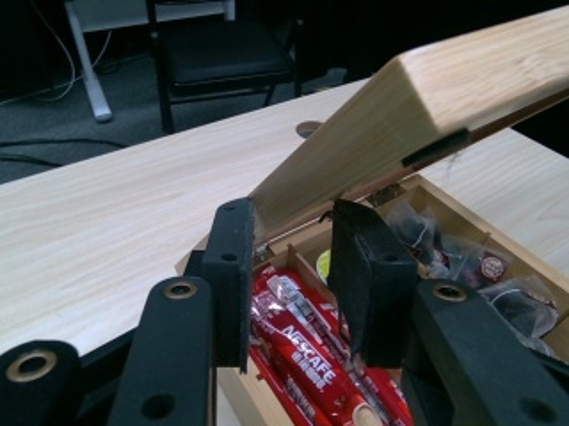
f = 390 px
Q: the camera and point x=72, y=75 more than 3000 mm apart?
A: No.
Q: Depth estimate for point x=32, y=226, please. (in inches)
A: 14.8
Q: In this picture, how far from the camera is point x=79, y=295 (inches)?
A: 12.7
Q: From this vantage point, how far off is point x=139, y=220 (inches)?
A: 15.4
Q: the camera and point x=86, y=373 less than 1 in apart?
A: No.
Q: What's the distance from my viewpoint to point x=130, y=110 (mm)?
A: 1716
